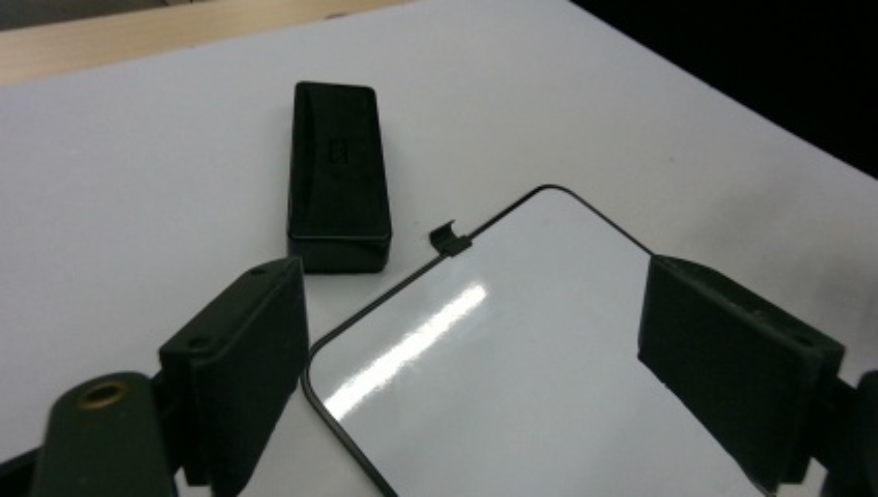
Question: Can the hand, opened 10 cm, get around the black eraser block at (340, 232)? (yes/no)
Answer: yes

